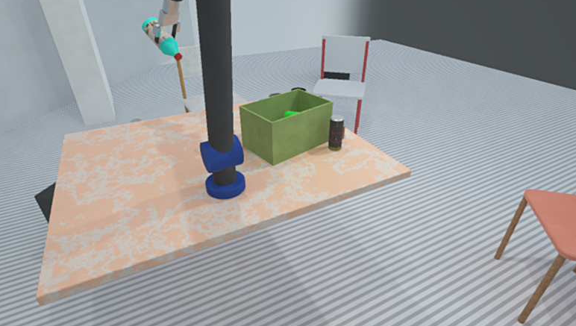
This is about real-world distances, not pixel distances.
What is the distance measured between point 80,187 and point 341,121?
0.91 meters

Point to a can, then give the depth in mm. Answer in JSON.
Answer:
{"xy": [336, 132], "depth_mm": 1201}

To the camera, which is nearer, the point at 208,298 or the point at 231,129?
the point at 231,129

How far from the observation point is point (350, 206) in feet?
7.03

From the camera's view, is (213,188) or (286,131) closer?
(213,188)

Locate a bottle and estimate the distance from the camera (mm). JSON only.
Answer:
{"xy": [163, 39], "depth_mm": 1214}

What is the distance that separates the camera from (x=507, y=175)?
2449 millimetres

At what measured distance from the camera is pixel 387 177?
1.09 m

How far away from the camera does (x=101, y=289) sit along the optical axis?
1.60 meters

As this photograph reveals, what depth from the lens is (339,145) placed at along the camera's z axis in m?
1.24

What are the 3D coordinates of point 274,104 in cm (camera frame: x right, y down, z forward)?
(-5.3, -23.8, 130.5)

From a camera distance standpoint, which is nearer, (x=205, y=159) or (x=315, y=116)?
(x=205, y=159)

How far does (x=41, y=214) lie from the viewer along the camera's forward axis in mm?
2084

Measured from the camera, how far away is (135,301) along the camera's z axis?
5.055ft

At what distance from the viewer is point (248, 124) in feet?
3.91

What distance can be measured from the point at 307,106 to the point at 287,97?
9.0cm

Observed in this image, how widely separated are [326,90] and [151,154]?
1835 millimetres

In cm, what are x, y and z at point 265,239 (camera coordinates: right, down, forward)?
(-13.4, 45.2, 188.4)

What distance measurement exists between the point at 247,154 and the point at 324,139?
0.32 meters
